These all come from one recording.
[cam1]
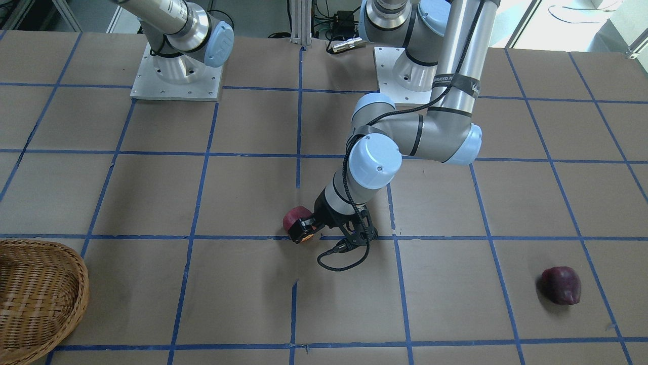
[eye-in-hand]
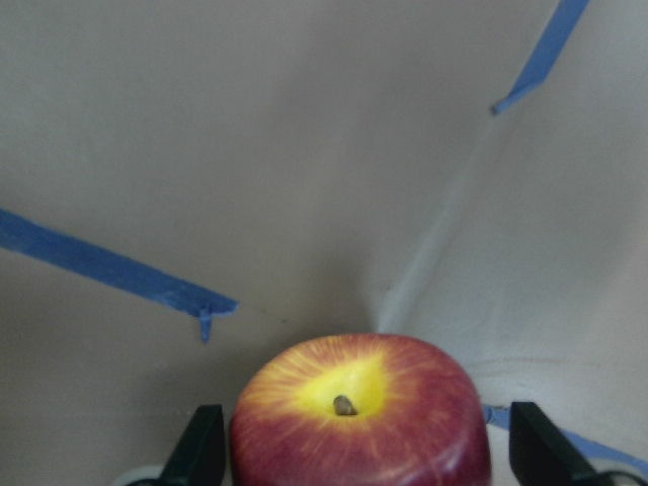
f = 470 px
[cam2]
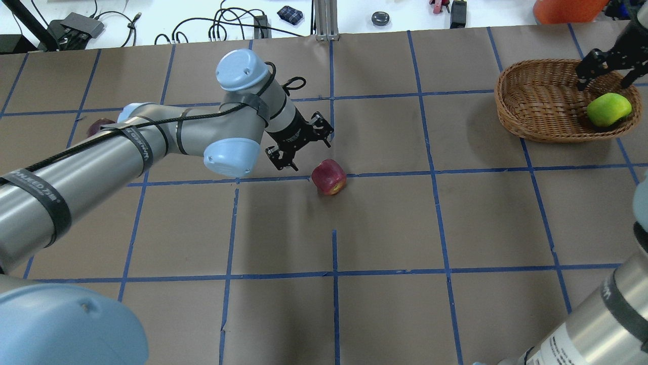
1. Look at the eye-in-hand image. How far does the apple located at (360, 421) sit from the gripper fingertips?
The Euclidean distance from the gripper fingertips to the apple located at (360, 421) is 1.6 in.
